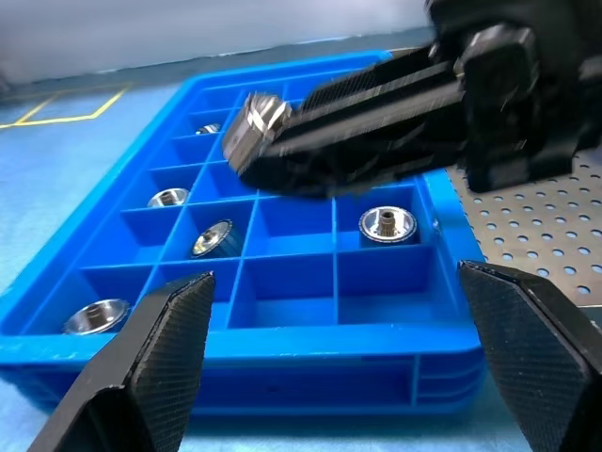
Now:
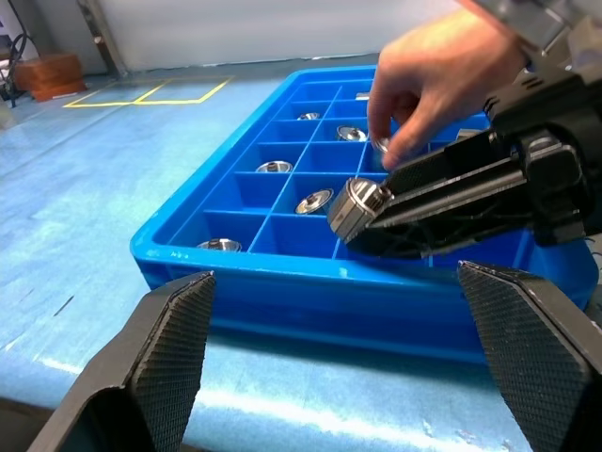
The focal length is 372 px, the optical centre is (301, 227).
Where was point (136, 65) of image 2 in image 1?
[18, 77]
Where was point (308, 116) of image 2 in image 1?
[207, 128]
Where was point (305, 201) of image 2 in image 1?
[201, 237]
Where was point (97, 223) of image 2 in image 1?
out of view
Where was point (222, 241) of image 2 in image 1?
[106, 303]
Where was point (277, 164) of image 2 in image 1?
[172, 193]
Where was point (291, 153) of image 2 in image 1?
[187, 178]
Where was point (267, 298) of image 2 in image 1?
hidden
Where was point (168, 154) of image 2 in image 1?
[56, 186]
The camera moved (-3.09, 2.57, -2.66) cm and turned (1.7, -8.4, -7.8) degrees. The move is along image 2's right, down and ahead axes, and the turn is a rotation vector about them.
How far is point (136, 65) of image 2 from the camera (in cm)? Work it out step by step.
In image 1: (18, 77)
Lens distortion: too large to triangulate
Depth by eye ~ 82.0 cm
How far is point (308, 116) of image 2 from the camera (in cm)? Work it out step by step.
In image 1: (207, 128)
Lens distortion: small
With the camera's turn undone = (207, 128) rotated by (-1.7, 8.4, 7.8) degrees = (277, 134)
Parallax in x = 277 - 308 = -31 px
Pixels from centre = 277 - 301 = -24 px
Depth = (focal length * move right - pixels from centre * move ahead) / parallax = (372 * (-3.09) - (-24) * (-2.66)) / (-31) = (-1149.48 - 63.84) / (-31) = -1213.32 / (-31) = 39.1 cm
